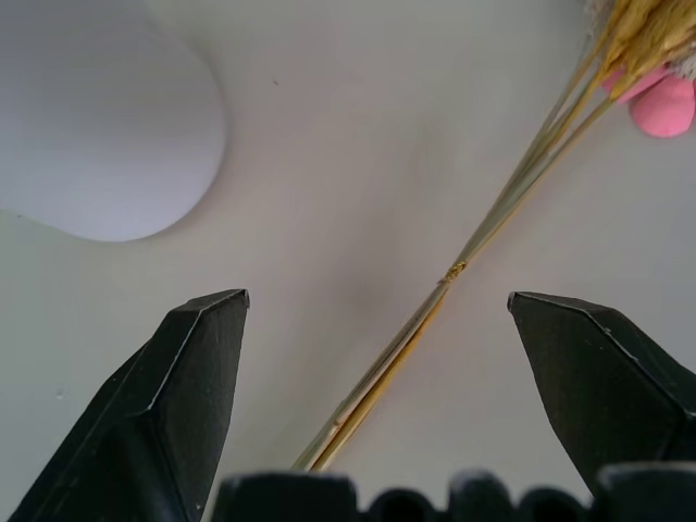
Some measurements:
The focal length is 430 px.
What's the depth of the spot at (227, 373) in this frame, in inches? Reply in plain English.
3.5 inches, roughly.

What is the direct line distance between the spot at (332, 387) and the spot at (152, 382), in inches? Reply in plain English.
Looks like 3.5 inches.

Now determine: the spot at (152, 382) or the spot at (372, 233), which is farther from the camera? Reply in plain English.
The spot at (372, 233), it's more distant.

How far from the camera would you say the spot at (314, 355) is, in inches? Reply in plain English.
I'd estimate 5.8 inches.

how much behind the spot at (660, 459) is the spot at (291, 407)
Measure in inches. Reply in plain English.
3.2 inches more distance.

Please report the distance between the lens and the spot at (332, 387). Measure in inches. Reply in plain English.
It's 5.6 inches away.

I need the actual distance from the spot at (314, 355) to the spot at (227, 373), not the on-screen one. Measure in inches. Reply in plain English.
It comes to 2.4 inches.

